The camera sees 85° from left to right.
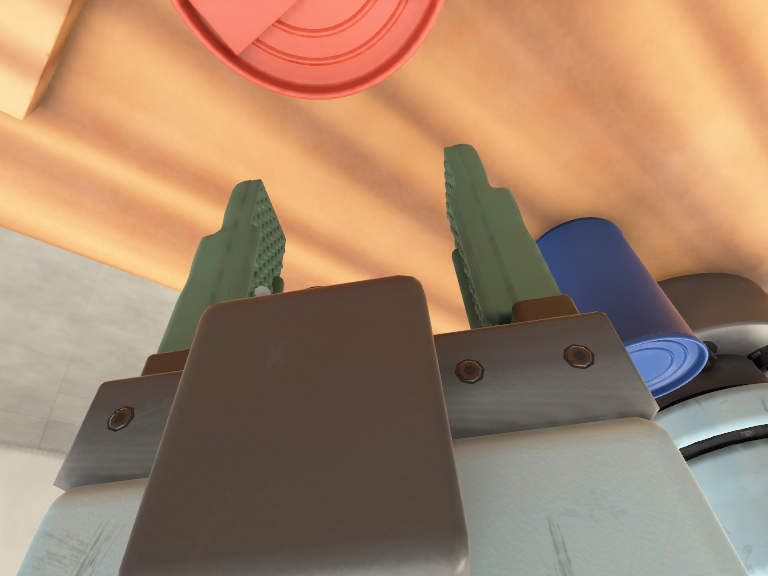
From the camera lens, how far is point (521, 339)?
0.237ft

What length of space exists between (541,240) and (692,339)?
9.5cm

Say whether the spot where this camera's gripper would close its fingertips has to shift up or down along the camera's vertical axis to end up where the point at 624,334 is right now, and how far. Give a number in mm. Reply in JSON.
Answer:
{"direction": "down", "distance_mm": 55}

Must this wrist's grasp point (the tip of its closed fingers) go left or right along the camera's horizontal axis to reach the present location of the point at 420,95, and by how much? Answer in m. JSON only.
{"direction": "right", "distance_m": 0.026}

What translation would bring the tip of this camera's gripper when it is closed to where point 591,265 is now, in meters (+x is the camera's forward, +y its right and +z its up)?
(0.070, 0.120, -0.022)

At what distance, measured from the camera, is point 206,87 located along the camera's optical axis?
0.185m

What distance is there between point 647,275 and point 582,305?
0.039 m

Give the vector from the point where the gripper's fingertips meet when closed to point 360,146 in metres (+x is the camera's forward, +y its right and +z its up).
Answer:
(0.054, -0.002, 0.037)

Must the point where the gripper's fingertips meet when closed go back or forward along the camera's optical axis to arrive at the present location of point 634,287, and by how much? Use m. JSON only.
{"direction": "forward", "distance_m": 0.054}

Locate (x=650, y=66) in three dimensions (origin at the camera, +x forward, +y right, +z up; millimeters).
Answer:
(190, 120, 100)

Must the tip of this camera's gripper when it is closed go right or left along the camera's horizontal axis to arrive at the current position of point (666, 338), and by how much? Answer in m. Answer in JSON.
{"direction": "right", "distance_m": 0.134}

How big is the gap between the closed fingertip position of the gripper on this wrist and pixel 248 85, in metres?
0.081

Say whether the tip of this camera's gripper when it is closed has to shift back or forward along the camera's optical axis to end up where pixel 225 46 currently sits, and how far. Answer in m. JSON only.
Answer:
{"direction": "back", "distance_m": 0.057}

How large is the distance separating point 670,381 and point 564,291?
71mm

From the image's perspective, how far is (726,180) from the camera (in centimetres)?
23.7

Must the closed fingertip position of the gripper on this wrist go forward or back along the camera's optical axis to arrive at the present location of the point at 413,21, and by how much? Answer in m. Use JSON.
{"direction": "back", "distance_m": 0.058}

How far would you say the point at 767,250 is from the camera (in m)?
0.278

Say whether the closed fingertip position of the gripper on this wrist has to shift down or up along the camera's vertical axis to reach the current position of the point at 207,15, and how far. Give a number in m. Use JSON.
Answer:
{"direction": "up", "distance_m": 0.026}

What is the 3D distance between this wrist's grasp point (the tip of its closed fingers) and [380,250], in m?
0.104

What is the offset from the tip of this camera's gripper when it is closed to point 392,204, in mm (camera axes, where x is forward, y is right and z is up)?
(80, 14, 13)
